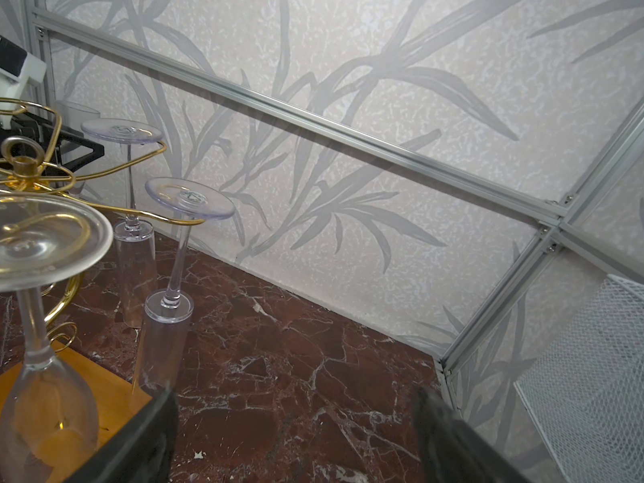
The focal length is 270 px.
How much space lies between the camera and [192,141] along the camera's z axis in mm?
643

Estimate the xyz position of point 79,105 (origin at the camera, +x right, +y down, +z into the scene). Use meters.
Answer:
(-0.636, -0.335, 0.643)

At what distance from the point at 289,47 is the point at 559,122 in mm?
511

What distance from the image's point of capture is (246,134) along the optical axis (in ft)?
2.032

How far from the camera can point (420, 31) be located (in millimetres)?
511

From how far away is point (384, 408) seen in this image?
52.6 centimetres

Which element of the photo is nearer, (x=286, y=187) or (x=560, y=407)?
(x=560, y=407)

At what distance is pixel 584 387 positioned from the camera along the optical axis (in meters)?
0.351

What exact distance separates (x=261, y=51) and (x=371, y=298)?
59.4 centimetres

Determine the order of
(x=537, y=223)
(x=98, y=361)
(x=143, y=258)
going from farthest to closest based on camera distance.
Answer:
1. (x=537, y=223)
2. (x=98, y=361)
3. (x=143, y=258)

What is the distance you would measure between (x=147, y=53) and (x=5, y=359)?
592 mm

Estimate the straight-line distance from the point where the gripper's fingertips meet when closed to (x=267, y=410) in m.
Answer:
0.407

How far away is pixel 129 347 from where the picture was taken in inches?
16.69

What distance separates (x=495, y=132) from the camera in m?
0.555

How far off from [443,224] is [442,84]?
0.859 feet

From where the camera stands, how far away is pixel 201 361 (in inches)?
17.95

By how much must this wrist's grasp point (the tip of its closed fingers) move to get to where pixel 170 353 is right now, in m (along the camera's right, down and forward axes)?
(-0.141, 0.054, 0.163)

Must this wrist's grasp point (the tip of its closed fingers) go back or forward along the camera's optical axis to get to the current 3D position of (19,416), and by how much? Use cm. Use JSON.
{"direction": "forward", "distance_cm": 4.9}

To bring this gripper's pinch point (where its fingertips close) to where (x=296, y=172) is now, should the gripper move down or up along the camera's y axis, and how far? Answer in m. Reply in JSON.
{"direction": "up", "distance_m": 0.202}

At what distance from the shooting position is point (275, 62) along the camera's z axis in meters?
0.558

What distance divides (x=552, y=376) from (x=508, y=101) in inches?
16.84

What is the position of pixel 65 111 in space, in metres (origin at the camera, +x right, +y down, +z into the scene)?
(-0.686, -0.326, 0.653)

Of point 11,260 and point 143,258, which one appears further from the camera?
point 143,258

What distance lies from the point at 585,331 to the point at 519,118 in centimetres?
36.5

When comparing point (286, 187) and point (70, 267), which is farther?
point (286, 187)

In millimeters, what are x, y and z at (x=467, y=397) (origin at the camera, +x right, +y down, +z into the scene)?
(325, 334, 661)

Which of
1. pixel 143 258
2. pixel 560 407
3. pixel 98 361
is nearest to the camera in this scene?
pixel 143 258
